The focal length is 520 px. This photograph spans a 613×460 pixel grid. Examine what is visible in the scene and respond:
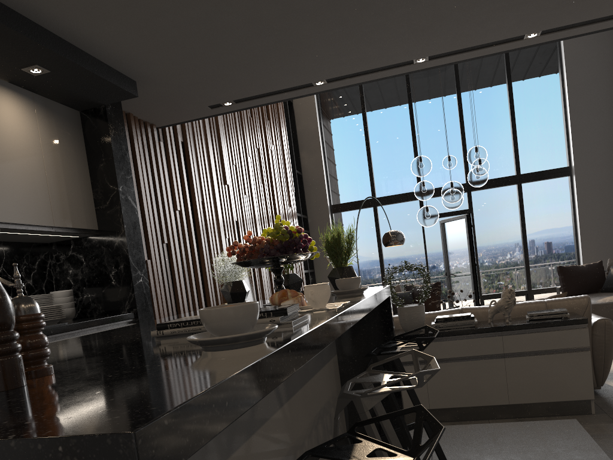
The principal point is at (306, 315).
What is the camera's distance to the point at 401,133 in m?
9.75

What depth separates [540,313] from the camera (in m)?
3.87

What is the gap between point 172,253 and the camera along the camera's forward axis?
14.4ft

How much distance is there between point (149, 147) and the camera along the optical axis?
167 inches

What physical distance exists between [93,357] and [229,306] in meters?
0.33

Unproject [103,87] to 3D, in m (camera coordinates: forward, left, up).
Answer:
(3.20, 1.24, 1.39)

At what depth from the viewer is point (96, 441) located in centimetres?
41

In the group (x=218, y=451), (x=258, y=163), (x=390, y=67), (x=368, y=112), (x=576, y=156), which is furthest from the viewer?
(x=368, y=112)

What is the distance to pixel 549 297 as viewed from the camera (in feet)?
14.3

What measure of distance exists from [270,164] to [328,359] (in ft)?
18.1

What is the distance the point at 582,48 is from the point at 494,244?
343 centimetres

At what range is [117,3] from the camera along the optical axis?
2.50 meters

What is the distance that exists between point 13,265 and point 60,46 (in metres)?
2.48

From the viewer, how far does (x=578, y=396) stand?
3757 mm

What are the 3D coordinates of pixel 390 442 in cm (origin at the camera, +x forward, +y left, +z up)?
(170, -27, -41)

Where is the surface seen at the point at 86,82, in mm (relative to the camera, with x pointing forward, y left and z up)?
(3108, 1305, 1378)

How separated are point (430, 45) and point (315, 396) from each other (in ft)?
8.58

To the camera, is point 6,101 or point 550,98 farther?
point 550,98

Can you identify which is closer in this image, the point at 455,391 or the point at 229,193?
the point at 455,391

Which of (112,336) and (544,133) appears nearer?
(112,336)

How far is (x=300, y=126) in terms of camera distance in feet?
32.5

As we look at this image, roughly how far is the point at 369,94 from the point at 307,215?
8.26 feet

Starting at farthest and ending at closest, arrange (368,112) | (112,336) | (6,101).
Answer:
(368,112), (6,101), (112,336)
